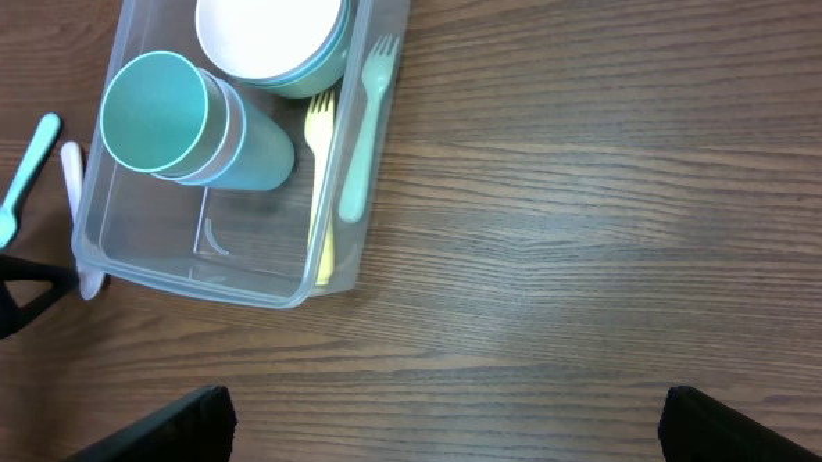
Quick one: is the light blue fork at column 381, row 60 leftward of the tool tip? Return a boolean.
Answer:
true
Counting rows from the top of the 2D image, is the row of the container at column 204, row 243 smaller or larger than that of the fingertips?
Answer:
smaller
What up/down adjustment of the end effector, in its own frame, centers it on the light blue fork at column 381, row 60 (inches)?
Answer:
up: 2.4 inches
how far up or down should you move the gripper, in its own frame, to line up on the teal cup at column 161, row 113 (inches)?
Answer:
up: 1.1 inches
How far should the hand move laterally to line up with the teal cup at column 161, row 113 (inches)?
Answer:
left: 7.6 inches
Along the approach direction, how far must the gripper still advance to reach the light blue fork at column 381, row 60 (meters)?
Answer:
0.272 meters
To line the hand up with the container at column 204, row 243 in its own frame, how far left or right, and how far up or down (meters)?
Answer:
left: 0.211 meters and down: 0.090 meters
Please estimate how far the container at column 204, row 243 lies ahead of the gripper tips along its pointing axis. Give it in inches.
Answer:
11.4 inches
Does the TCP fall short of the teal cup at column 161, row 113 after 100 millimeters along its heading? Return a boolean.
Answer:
true
